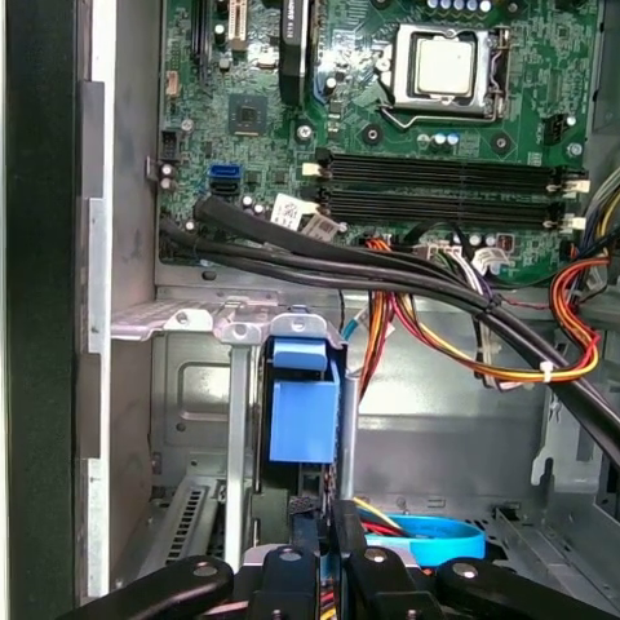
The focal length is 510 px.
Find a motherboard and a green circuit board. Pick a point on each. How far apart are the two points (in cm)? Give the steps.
Motherboard: at (419, 122), depth ≈ 29.2 cm
Green circuit board: at (552, 39), depth ≈ 29.1 cm
Offset in the image plane ≈ 9.0 cm
Depth offset = 29.2 - 29.1 = 0.1 cm
Distance = √(offset in the image plane² + depth offset²) = √(9.0² + 0.1²) = 9.0 cm
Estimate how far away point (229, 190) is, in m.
0.29
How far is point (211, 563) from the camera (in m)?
0.11
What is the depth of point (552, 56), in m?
0.29
